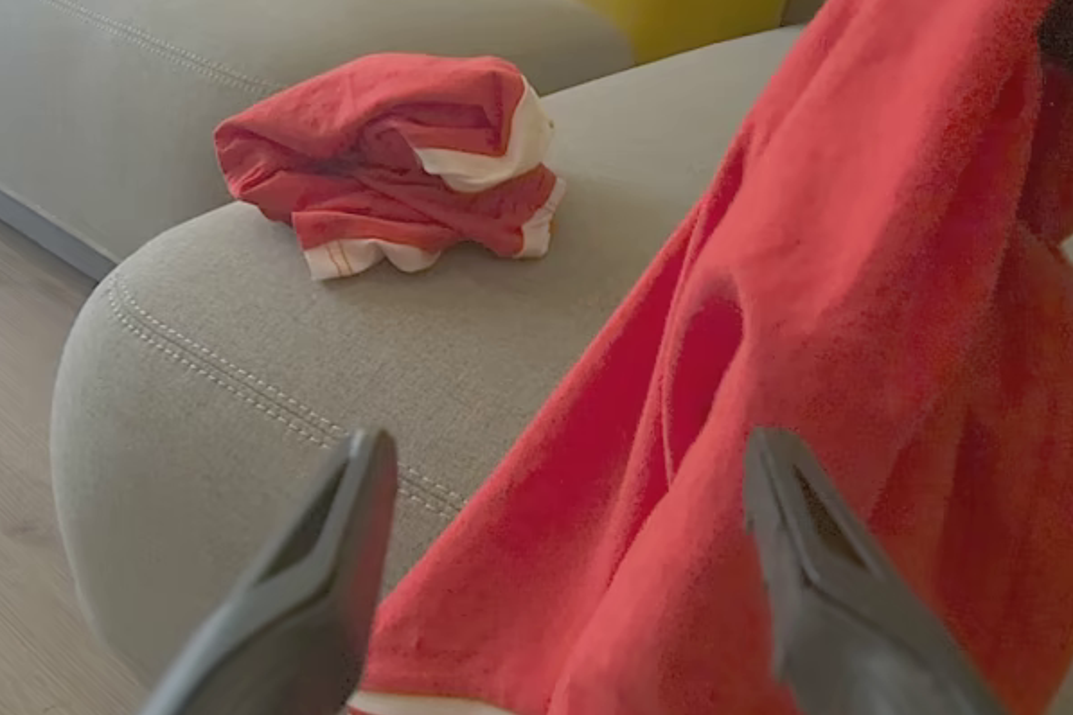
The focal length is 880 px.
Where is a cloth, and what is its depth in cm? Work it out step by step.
Pixel: (387, 155)
Opposite edges: (376, 54), (400, 268)
Span in the image = √((400 - 376)² + (268 - 54)²) = 215 px
True span ≈ 10.0 cm
Depth = focal length · true span / span in the image = 880 · 10.0 / 215 = 40.9 cm
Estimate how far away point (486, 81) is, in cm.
38.2
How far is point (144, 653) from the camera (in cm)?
48.6
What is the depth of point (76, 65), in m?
0.796
